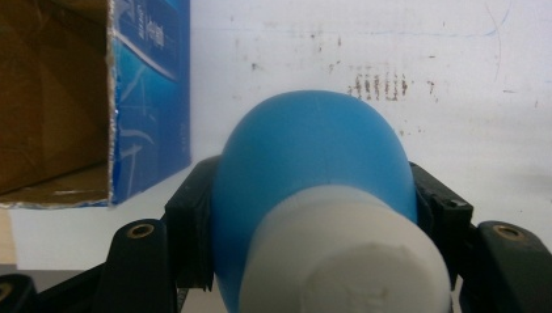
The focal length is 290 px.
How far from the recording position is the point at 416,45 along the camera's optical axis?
1.098 ft

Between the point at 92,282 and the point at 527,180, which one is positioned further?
the point at 527,180

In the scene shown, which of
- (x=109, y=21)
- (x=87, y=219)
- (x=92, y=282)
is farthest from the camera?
(x=87, y=219)

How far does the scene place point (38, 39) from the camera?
0.752 feet

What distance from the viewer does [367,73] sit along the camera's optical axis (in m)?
0.34

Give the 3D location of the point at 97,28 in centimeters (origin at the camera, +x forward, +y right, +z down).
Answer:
(29.8, -18.8, -13.5)

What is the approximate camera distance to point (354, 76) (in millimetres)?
338

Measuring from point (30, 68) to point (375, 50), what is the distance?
13.18 inches

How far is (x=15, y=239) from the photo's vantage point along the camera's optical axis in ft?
1.18

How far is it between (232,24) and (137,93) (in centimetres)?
17.2

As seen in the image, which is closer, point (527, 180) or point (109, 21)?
point (109, 21)

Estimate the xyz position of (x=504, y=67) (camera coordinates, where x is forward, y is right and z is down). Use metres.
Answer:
(0.342, 0.277, -0.108)

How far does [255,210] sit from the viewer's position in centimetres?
7.5

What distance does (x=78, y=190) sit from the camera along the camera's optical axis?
0.729 feet

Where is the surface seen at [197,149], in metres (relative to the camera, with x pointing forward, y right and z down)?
(0.344, -0.095, -0.008)

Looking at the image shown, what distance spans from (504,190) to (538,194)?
0.152 ft

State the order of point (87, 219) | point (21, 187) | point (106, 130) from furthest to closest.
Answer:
1. point (87, 219)
2. point (106, 130)
3. point (21, 187)

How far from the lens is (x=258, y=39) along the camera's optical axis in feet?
1.08

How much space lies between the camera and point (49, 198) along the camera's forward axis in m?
0.20

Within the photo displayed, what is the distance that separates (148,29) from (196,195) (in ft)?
0.60

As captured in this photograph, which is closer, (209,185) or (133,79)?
(209,185)

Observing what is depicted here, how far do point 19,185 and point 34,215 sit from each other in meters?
0.18

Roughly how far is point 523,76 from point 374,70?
0.610 feet
